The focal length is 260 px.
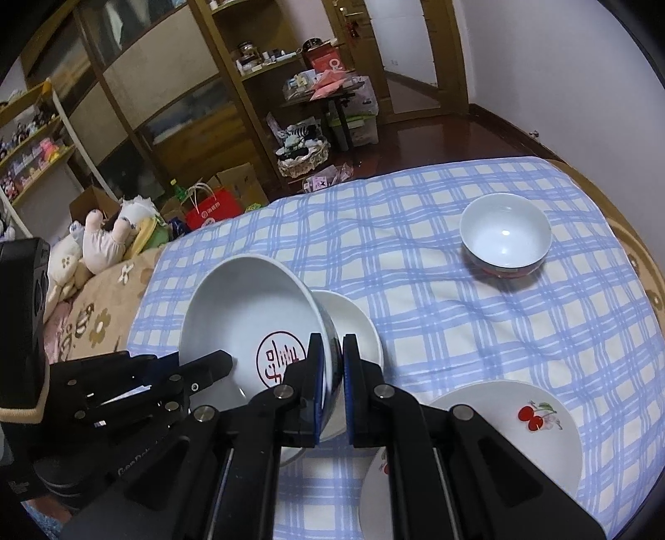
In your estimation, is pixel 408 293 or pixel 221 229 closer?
pixel 408 293

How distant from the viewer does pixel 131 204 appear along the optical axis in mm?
837

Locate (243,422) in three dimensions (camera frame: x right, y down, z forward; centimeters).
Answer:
(-2.6, 4.3, 6.2)

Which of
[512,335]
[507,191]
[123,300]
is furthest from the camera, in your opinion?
[123,300]

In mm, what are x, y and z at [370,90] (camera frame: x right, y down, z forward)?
(225, -1070, 1186)

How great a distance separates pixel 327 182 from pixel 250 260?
110.0 centimetres

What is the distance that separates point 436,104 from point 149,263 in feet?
7.003

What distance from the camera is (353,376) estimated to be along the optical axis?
8.9 centimetres

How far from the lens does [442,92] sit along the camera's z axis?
146.4cm

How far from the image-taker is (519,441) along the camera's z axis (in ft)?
0.451

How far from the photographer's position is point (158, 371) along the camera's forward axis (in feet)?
0.421

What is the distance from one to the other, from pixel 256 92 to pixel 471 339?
1.446 m

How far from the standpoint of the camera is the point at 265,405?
0.234 ft

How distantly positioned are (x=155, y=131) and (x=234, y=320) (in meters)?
1.620

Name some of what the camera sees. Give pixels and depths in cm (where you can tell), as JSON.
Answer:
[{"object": "cherry-print plate", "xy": [520, 428], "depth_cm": 14.2}, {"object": "table stand wooden shelves", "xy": [271, 67], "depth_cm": 91.8}, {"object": "cluttered side table", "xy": [328, 96]}, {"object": "small bowl", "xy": [505, 235], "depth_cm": 25.7}, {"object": "white bowl", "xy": [353, 324]}]

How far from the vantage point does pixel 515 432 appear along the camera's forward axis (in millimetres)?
144

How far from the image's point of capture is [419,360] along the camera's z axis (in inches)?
8.77

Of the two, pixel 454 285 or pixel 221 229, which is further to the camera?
pixel 221 229
